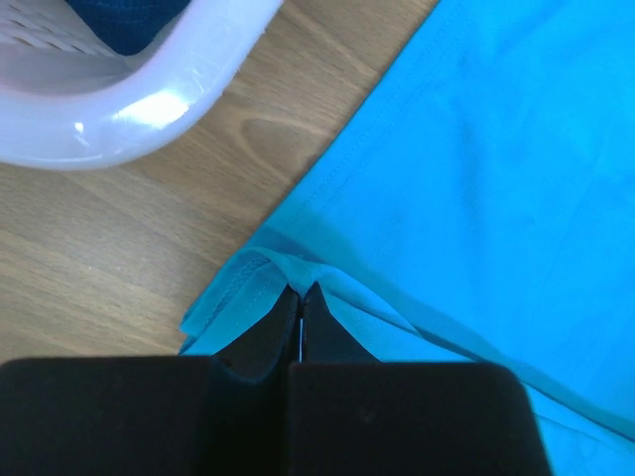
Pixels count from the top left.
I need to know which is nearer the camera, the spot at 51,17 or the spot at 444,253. spot at 51,17
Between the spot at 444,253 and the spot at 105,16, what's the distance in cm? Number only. 18.1
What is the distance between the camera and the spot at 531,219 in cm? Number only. 21.4
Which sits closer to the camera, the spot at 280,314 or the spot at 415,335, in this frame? spot at 280,314
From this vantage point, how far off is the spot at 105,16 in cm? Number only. 13.3
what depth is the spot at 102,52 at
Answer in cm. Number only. 14.3
